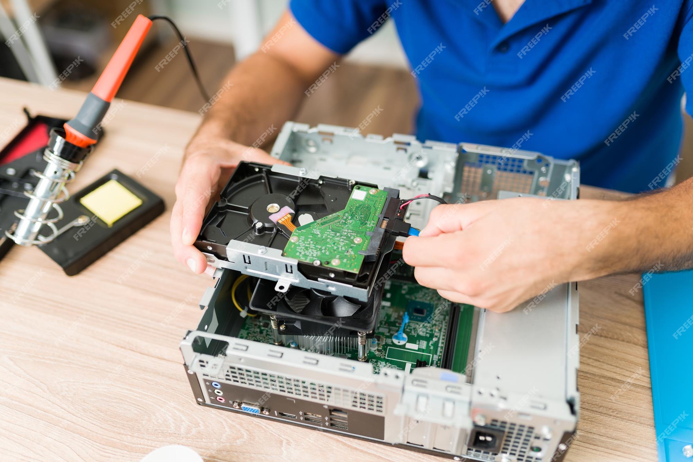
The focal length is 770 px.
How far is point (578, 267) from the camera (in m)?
0.550
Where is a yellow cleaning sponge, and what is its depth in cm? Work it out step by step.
Location: (111, 201)
Edges: (79, 202), (141, 201)
Size in the image = √((141 − 79)² + (202 − 201)²) = 62 px
Physical size ≈ 6.0 cm
Depth = focal length × physical size ÷ size in the image = 770 × 6.0 ÷ 62 = 74.5 cm
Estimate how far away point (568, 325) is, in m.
0.564
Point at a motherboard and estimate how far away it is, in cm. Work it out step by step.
Location: (421, 328)
Edges: (240, 330), (471, 326)
Size in the image = √((471 − 240)² + (330 − 326)²) = 231 px
Physical size ≈ 18.6 cm
Depth = focal length × physical size ÷ size in the image = 770 × 18.6 ÷ 231 = 62.0 cm
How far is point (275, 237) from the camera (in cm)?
59.1
